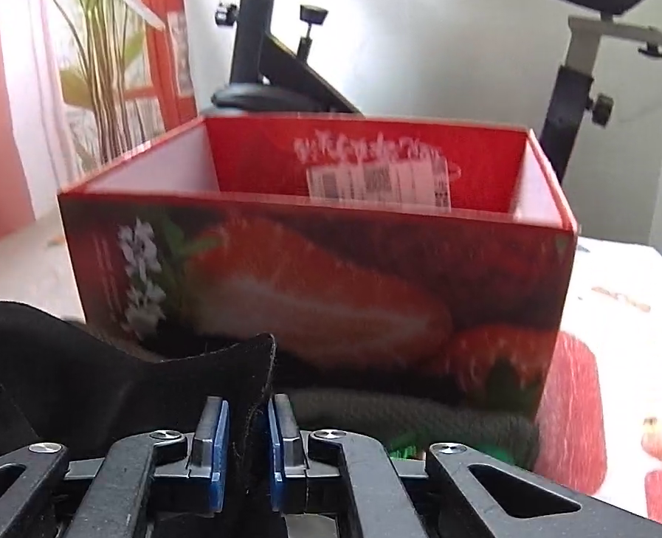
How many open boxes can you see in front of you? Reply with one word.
One
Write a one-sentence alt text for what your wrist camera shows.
A robot gripper holds dark fabric in front of an open, fruit-printed red box, with black equipment in the background.
Pixel (623, 125) or pixel (568, 457), which one's closer? Tell me briefly.
Pixel (568, 457).
whats closer to the camera the point at (250, 36) or the point at (428, 425)
Answer in a sentence.
The point at (428, 425) is nearer the lens.
What depth does the camera see the red strawberry-printed box at (347, 296) at in millimeters? No need to be exact. Answer in a sentence.
It's about 305 millimeters away.
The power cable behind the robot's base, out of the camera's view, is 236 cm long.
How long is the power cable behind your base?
236 cm
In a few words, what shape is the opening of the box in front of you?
Roughly rectangular
How far back from the lens is pixel (26, 105) in millimeters? No need to be exact. Tell me briefly.
610 millimeters or so.
